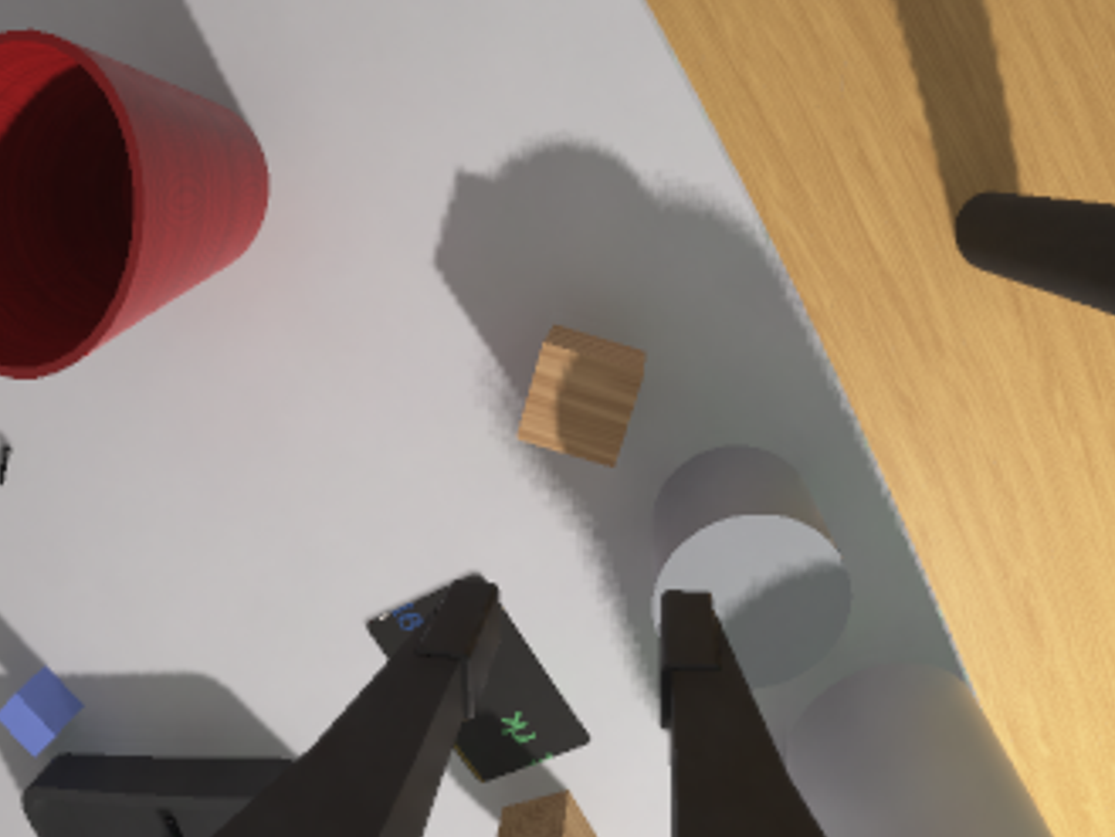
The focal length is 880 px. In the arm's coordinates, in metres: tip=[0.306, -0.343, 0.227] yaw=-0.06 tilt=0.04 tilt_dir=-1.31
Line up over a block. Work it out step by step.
Block: at (581, 394)
Where the gripper would land: (611, 400)
Gap right in the picture ≈ -0.010 m
Gap up in the picture ≈ 0.001 m
Picture right, in the arm's axes = (cos(yaw), sin(yaw)) = (cos(-0.06), sin(-0.06)) = (0.998, -0.060)
Picture up, in the arm's axes = (-sin(yaw), cos(yaw)) = (0.060, 0.998)
Move = gap right × picture right + gap up × picture up = -0.010 × (0.998, -0.060) + 0.001 × (0.060, 0.998) = (-0.010, 0.002) m
Goal = tip + move = (0.306, -0.343) + (-0.010, 0.002) = (0.296, -0.341) m
Distance to move = √((-0.010)² + 0.002²) = 0.010 m
Already lined up (within 0.02 m)? 0.010 < 0.02, so yes
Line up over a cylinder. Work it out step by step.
Cylinder: at (754, 560)
Where the gripper would land: (611, 400)
Gap right in the picture ≈ 0.041 m
Gap up in the picture ≈ -0.038 m
Picture right, in the arm's axes = (cos(yaw), sin(yaw)) = (cos(-0.06), sin(-0.06)) = (0.998, -0.060)
Picture up, in the arm's axes = (-sin(yaw), cos(yaw)) = (0.060, 0.998)
Move = gap right × picture right + gap up × picture up = 0.041 × (0.998, -0.060) + (-0.038) × (0.060, 0.998) = (0.039, -0.040) m
Goal = tip + move = (0.306, -0.343) + (0.039, -0.040) = (0.345, -0.383) m
Distance to move = √(0.039² + (-0.040)²) = 0.056 m
Already lined up (within 0.02 m)? 0.056 ≥ 0.02, so no
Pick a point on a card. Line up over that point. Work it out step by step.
Card: at (510, 706)
Where the gripper would land: (611, 400)
Gap right in the picture ≈ -0.039 m
Gap up in the picture ≈ -0.135 m
Picture right, in the arm's axes = (cos(yaw), sin(yaw)) = (cos(-0.06), sin(-0.06)) = (0.998, -0.060)
Picture up, in the arm's axes = (-sin(yaw), cos(yaw)) = (0.060, 0.998)
Move = gap right × picture right + gap up × picture up = -0.039 × (0.998, -0.060) + (-0.135) × (0.060, 0.998) = (-0.047, -0.132) m
Goal = tip + move = (0.306, -0.343) + (-0.047, -0.132) = (0.259, -0.475) m
Distance to move = √((-0.047)² + (-0.132)²) = 0.140 m
Already lined up (within 0.02 m)? 0.140 ≥ 0.02, so no
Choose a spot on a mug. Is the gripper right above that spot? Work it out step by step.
Mug: at (923, 808)
Where the gripper would land: (611, 400)
Gap right in the picture ≈ 0.099 m
Gap up in the picture ≈ -0.114 m
Picture right, in the arm's axes = (cos(yaw), sin(yaw)) = (cos(-0.06), sin(-0.06)) = (0.998, -0.060)
Picture up, in the arm's axes = (-sin(yaw), cos(yaw)) = (0.060, 0.998)
Move = gap right × picture right + gap up × picture up = 0.099 × (0.998, -0.060) + (-0.114) × (0.060, 0.998) = (0.092, -0.120) m
Goal = tip + move = (0.306, -0.343) + (0.092, -0.120) = (0.398, -0.463) m
Distance to move = √(0.092² + (-0.120)²) = 0.151 m
Lined up (within 0.02 m)? 0.151 ≥ 0.02, so no
